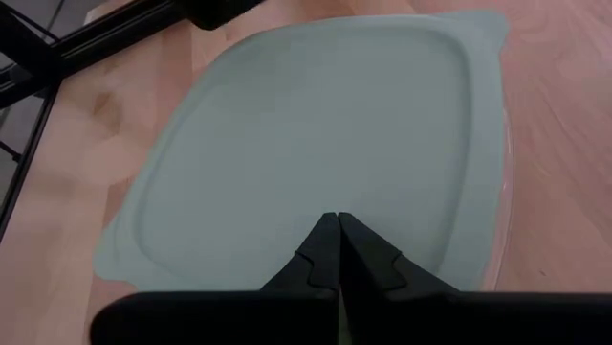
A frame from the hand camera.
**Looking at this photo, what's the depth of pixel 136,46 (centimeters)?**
39.2 cm.

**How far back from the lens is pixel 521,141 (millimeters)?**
176 mm.

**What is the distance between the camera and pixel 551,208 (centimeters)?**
15.4 cm.

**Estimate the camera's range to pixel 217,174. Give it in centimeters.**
16.7 cm.

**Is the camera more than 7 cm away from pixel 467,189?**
Yes.

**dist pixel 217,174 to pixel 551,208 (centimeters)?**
17.3 cm.

